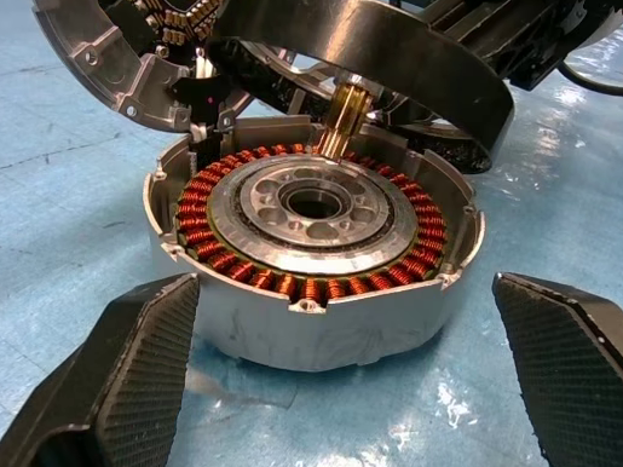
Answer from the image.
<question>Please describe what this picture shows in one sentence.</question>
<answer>The picture shows an opened motor with a ring of copper-coloured coils in a round silver housing on a blue surface, with other mechanical parts behind it and two dark gripper fingers in the foreground.</answer>
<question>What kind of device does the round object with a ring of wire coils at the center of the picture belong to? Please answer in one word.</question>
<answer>Motor</answer>
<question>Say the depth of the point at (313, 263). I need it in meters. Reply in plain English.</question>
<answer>That's 0.11 m.</answer>
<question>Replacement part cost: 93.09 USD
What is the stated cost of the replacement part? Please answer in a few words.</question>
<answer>93.09 USD</answer>
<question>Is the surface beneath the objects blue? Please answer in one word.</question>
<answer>Yes</answer>
